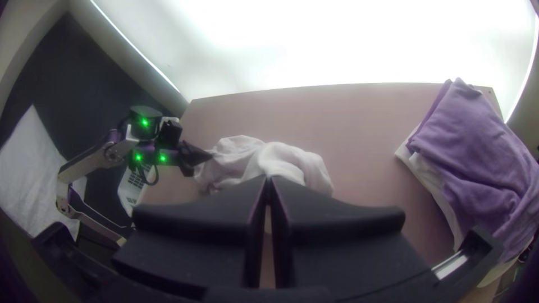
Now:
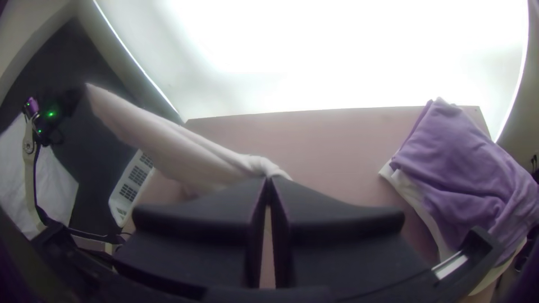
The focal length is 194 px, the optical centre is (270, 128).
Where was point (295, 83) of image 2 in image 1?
[302, 57]
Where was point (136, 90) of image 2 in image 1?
[136, 74]
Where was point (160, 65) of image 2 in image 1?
[158, 48]
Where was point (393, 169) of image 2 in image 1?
[411, 152]
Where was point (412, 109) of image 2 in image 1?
[426, 85]
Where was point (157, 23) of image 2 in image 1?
[151, 6]
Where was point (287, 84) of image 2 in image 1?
[293, 58]
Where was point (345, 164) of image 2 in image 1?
[359, 143]
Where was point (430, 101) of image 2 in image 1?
[449, 81]
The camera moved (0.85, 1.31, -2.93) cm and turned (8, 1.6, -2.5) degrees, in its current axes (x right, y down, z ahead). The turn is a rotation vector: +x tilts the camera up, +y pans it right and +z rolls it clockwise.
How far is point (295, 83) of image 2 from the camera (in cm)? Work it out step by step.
Same point in image 1: (302, 57)
Lens distortion: small
With the camera's turn undone = (302, 57) rotated by (-8, -1.6, 2.5) degrees = (298, 88)
Disparity in y = 88 - 83 = 5 px, too small to triangulate
Depth by eye: about 69.9 cm
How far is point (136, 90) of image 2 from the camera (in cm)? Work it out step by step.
Same point in image 1: (136, 74)
Lens distortion: too large to triangulate
Depth by eye: about 131.3 cm
